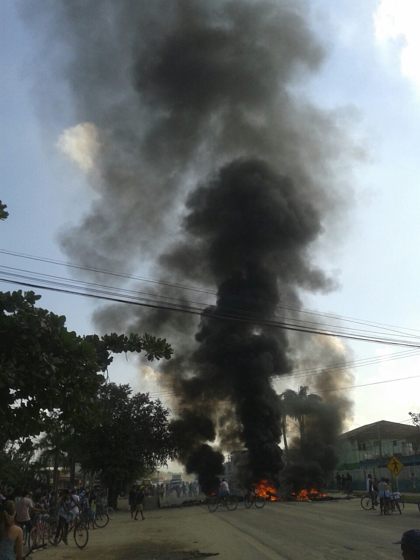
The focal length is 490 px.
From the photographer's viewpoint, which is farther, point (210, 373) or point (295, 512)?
point (210, 373)

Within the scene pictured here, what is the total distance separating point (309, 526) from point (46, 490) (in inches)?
1022

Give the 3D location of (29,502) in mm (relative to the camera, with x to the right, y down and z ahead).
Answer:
(-4003, 4956, 10828)

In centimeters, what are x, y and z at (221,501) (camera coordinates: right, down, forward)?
(54, 1041, 2288)

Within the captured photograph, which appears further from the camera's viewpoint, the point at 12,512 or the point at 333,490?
the point at 333,490

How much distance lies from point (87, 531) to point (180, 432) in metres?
26.8

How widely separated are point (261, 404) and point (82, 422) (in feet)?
89.4

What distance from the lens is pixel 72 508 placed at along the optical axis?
13.1 m

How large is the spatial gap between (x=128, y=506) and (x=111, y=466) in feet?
25.4

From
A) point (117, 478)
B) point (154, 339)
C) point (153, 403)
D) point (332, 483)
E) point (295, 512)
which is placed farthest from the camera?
point (332, 483)

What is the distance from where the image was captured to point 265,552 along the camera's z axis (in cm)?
917

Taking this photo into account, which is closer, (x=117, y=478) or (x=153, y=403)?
(x=117, y=478)

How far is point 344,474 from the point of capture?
158 ft

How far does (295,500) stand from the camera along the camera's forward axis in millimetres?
30453

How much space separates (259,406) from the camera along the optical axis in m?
34.1

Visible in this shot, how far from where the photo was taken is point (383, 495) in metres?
18.1

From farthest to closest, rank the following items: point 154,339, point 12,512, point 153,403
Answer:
point 153,403 → point 154,339 → point 12,512

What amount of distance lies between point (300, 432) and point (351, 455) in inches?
745

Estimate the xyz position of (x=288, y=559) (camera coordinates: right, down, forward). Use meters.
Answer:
(1.34, 4.78, 8.33)

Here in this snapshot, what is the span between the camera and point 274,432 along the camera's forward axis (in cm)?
3472

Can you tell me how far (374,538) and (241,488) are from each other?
89.8ft

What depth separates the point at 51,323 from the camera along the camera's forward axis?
716cm

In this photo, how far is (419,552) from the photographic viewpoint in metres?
2.86
